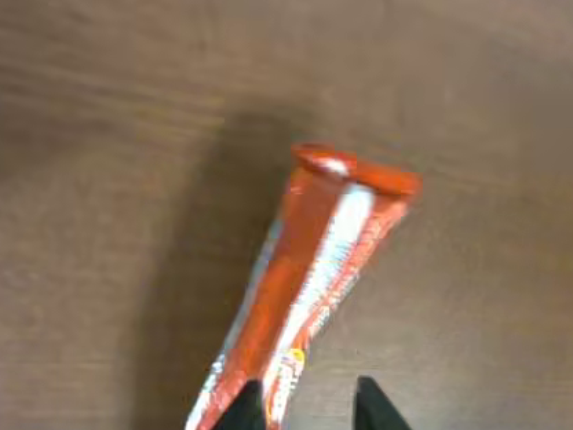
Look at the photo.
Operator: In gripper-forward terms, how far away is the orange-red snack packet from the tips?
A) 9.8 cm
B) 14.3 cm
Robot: A
